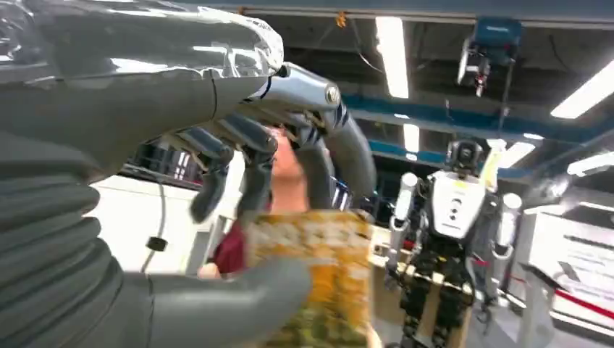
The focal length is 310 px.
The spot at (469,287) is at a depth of 186cm.
